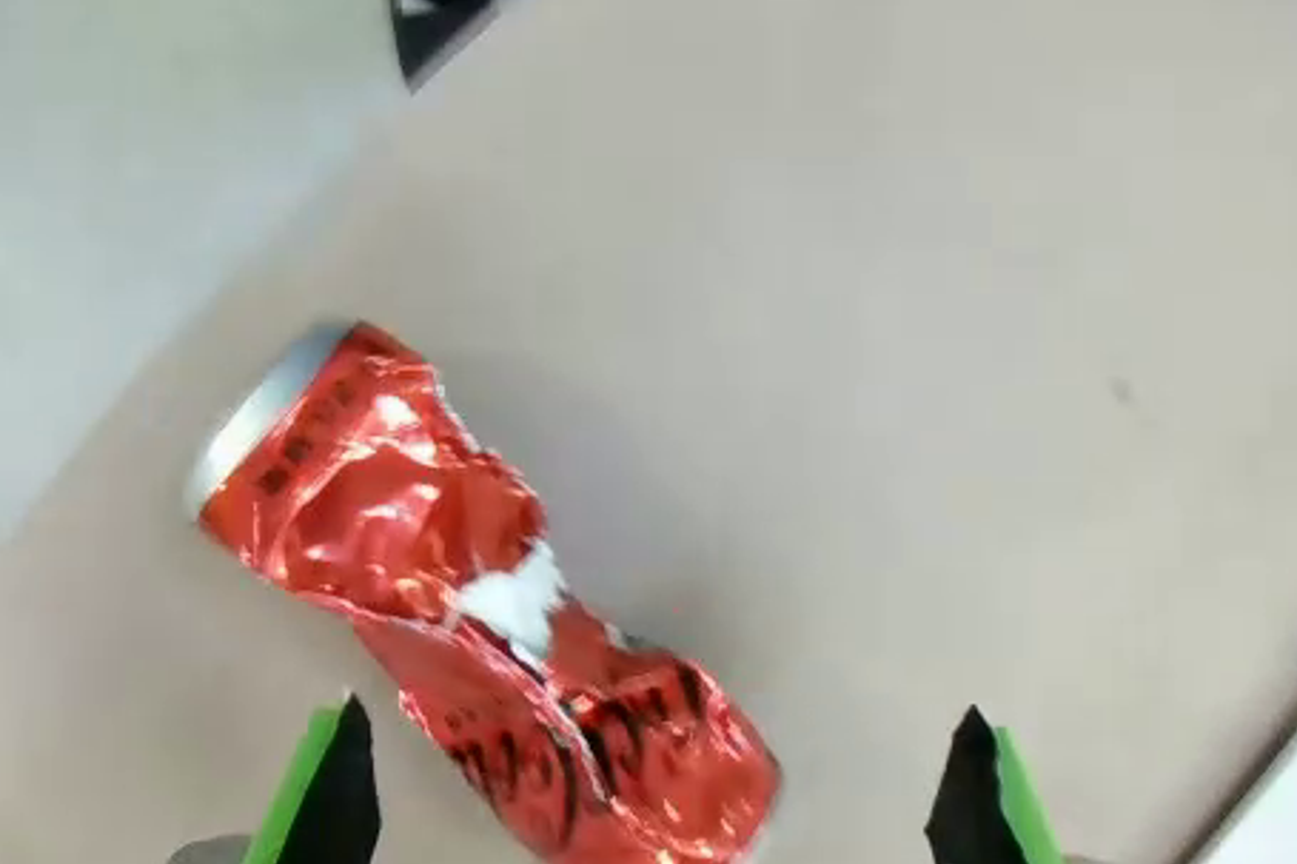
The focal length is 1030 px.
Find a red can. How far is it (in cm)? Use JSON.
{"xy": [483, 637], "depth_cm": 17.9}
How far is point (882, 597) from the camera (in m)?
0.239
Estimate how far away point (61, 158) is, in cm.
100.8
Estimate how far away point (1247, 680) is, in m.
0.258
